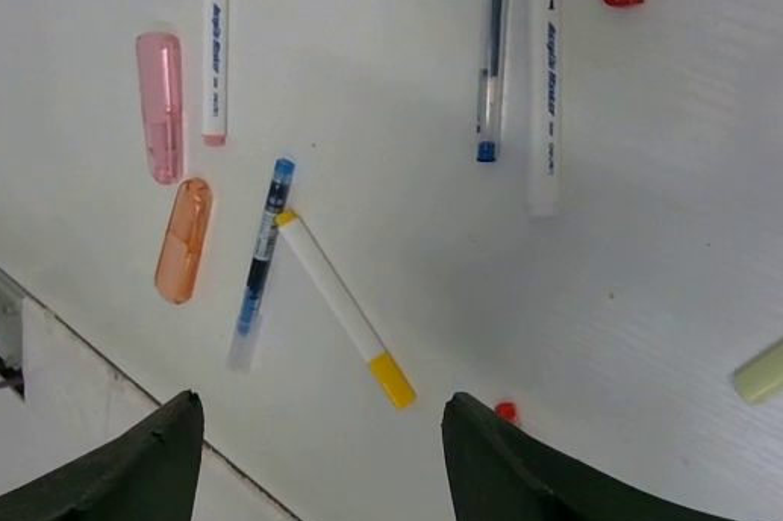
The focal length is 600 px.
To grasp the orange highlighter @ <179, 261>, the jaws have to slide left.
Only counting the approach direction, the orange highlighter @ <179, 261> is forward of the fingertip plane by 0.193 m.
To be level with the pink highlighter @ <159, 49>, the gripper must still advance 0.250 m.
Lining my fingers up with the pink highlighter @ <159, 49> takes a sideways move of 0.092 m left.
